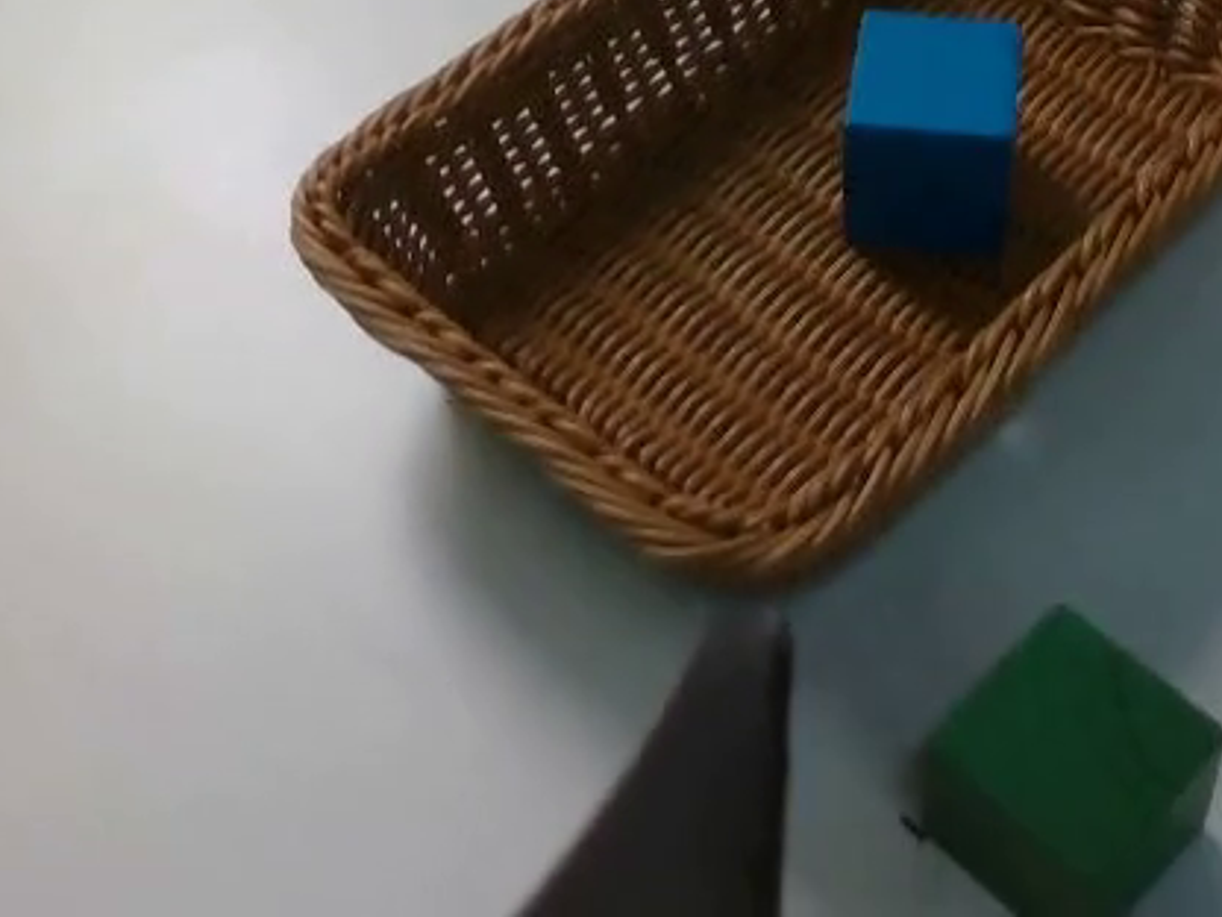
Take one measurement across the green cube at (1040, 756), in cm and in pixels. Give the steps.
Physical span: about 6.6 cm
Edge pixels: (964, 694), (1171, 863)
Span in the image = sqrt((1171 - 964)^2 + (863 - 694)^2) = 267 px
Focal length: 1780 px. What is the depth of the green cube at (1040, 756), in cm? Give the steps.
Depth = focal length * physical span / span in the image = 1780 * 6.6 / 267 = 44.0 cm
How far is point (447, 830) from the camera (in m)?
0.45
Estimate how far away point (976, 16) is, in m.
0.63
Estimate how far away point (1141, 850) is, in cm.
40.1
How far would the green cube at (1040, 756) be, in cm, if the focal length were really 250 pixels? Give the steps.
Depth = focal length * physical span / span in the image = 250 * 6.6 / 267 = 6.2 cm
